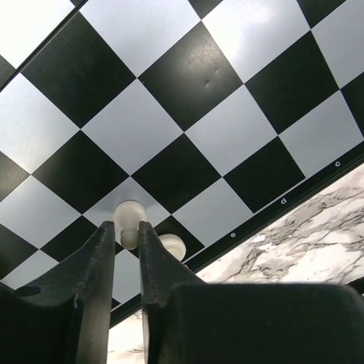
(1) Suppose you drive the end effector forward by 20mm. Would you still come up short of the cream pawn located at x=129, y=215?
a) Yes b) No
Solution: b)
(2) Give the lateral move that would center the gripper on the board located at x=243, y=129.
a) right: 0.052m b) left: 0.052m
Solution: a)
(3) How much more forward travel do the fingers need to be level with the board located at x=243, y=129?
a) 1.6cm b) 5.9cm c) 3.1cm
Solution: c)
